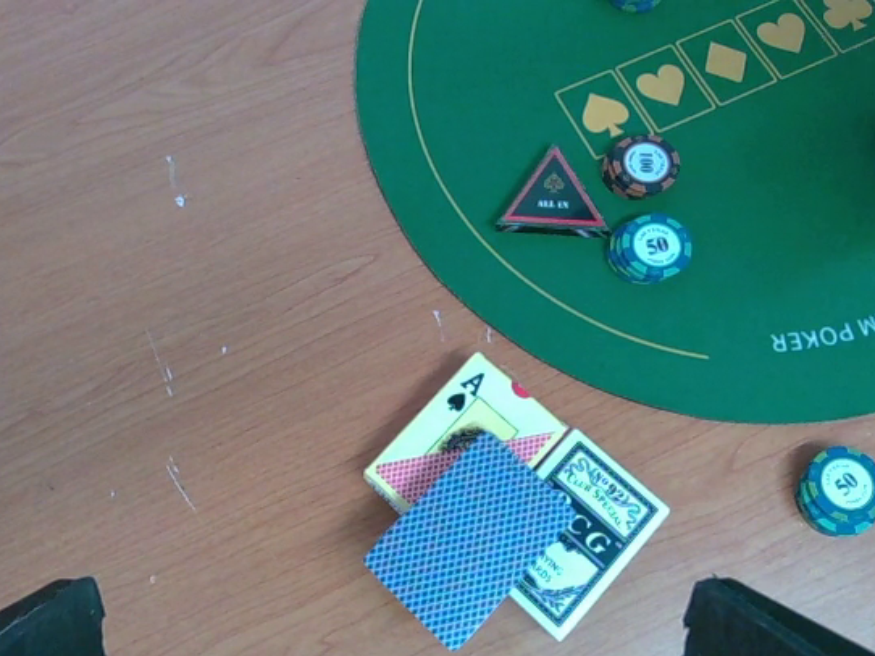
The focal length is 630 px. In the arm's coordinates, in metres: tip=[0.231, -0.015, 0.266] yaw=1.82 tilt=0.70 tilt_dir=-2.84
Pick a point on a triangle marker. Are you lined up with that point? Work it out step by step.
Triangle marker: pixel (551, 202)
Going straight down, the gripper lands at: (411, 578)
Error right in the picture ≈ 0.084 m
Error up in the picture ≈ 0.216 m
Picture right, in the arm's axes = (cos(yaw), sin(yaw)) = (cos(1.82), sin(1.82)) = (-0.247, 0.969)
Picture up, in the arm's axes = (-sin(yaw), cos(yaw)) = (-0.969, -0.247)
Move = error right × picture right + error up × picture up = 0.084 × (-0.247, 0.969) + 0.216 × (-0.969, -0.247) = (-0.230, 0.028) m
New position = tip + move = (0.231, -0.015) + (-0.230, 0.028) = (0.001, 0.013) m
Length of the move = √((-0.230)² + 0.028²) = 0.232 m
Lined up (within 0.02 m)? 0.232 ≥ 0.02, so no
